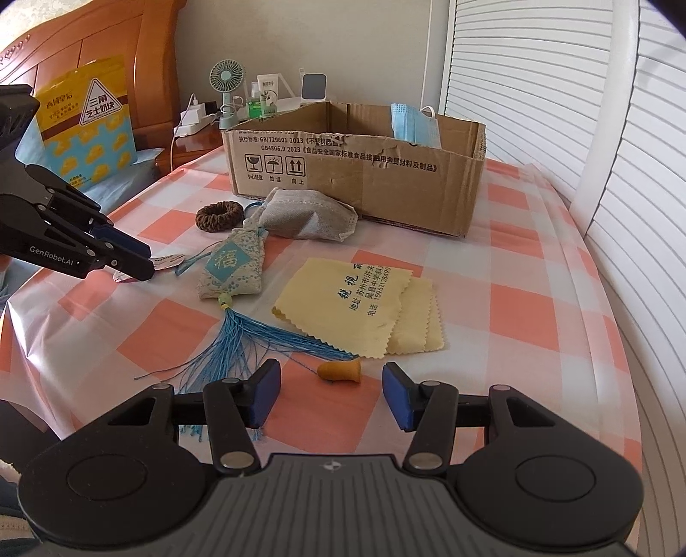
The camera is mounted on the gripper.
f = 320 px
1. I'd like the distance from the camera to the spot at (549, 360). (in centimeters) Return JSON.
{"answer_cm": 17.2}
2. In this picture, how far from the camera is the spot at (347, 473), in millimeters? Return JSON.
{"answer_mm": 54}
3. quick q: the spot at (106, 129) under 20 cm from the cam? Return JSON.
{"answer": false}
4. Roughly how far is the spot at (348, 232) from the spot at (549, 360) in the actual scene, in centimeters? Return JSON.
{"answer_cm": 18.4}
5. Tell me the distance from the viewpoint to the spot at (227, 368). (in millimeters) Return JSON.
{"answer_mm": 171}
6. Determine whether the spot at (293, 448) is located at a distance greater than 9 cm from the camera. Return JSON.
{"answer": true}
